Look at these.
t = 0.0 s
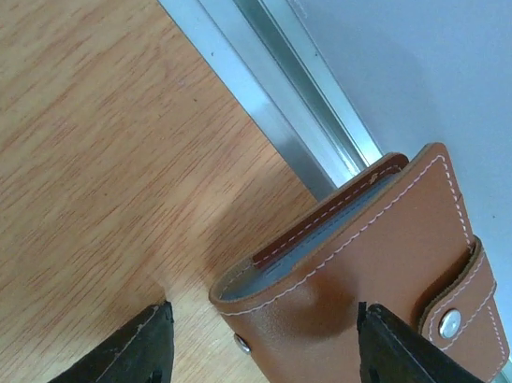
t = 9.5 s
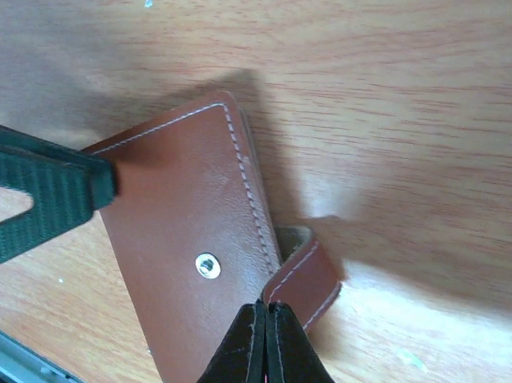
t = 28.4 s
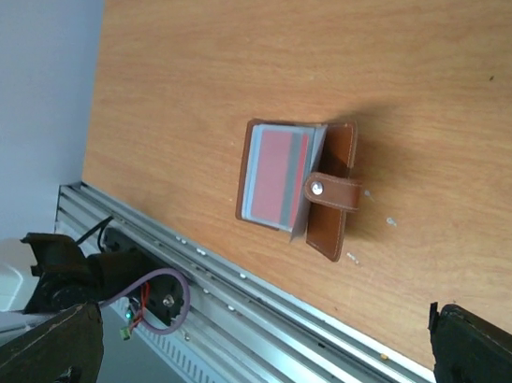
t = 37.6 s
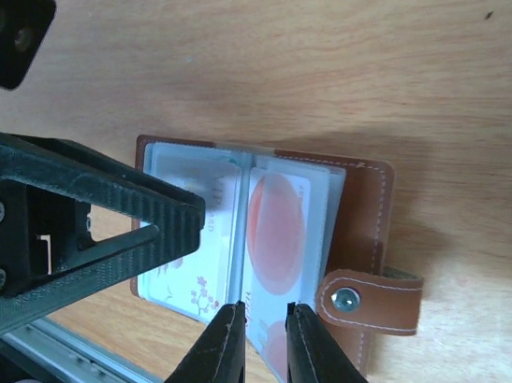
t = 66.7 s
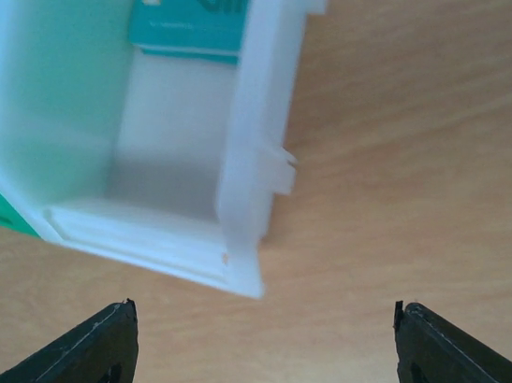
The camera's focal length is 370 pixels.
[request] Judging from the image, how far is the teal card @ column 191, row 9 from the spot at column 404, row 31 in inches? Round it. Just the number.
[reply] 4
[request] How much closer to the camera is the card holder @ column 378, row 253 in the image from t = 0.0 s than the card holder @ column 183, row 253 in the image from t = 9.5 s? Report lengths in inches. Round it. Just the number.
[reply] 1
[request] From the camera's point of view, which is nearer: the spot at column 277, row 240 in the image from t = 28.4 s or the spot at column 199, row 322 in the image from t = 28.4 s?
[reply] spot at column 277, row 240 in the image from t = 28.4 s
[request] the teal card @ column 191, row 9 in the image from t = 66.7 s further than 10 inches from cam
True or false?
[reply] false
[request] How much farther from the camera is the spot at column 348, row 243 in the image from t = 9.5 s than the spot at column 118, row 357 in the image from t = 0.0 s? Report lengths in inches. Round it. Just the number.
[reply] 2
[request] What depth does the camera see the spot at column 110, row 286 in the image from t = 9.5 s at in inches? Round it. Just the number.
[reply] 7
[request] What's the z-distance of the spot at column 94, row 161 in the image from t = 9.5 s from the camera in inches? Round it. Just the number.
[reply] 5
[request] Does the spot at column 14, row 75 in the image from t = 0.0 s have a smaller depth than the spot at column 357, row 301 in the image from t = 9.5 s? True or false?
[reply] true
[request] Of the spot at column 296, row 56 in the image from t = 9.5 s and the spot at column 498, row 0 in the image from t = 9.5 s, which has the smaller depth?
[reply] spot at column 498, row 0 in the image from t = 9.5 s
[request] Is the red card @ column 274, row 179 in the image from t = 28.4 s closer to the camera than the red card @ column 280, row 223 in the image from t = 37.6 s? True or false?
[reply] false
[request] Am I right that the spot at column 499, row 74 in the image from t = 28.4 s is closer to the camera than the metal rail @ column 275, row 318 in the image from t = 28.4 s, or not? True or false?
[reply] true
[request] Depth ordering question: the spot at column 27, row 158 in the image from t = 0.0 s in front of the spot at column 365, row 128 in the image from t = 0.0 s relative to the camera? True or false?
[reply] true
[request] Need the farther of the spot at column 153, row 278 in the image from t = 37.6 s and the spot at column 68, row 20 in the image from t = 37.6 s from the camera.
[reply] spot at column 68, row 20 in the image from t = 37.6 s
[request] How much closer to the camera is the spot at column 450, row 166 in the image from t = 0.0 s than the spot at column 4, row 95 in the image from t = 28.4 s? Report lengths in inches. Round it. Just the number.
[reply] 20
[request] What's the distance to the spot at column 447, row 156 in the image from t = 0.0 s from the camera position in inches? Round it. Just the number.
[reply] 4
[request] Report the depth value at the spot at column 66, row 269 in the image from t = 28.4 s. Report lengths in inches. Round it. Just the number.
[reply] 16
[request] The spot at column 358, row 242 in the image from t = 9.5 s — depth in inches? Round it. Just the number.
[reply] 4
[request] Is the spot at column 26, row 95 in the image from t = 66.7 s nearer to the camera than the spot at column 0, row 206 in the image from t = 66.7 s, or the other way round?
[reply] spot at column 26, row 95 in the image from t = 66.7 s
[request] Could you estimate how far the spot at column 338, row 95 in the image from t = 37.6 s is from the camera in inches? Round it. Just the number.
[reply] 6
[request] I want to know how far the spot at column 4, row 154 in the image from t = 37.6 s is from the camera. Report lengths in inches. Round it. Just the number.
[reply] 4
